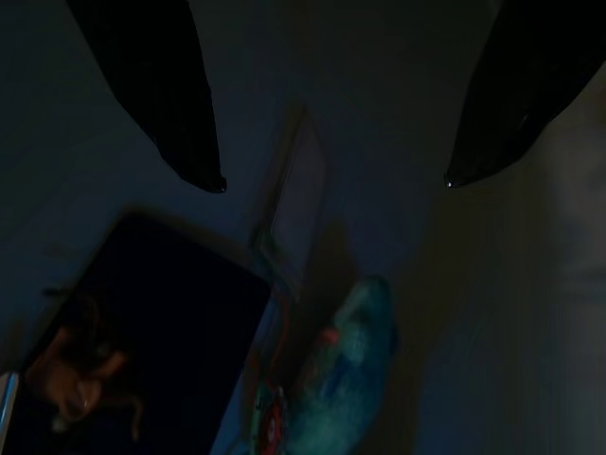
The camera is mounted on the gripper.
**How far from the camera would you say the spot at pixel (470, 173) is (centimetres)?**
about 10.0cm

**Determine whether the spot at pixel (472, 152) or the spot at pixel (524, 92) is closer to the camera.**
the spot at pixel (524, 92)

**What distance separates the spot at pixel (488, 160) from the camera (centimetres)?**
about 9.1cm

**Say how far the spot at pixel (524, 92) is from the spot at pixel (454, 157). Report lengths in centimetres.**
about 3.1cm

